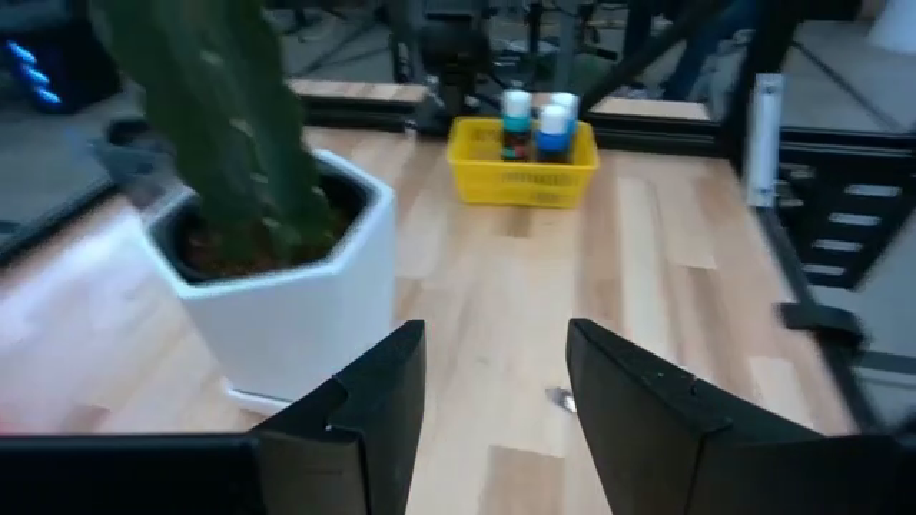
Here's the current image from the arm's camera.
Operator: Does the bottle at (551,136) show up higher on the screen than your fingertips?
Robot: Yes.
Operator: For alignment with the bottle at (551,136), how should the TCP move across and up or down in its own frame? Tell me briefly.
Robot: 8.1 cm right and 1.5 cm up should do it.
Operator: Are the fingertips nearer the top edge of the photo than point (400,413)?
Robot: Yes.
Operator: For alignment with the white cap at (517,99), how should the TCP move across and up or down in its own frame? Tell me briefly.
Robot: 4.9 cm right and 5.0 cm up should do it.
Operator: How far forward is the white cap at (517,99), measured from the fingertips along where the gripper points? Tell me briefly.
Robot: Roughly 42.7 cm ahead of the tips.
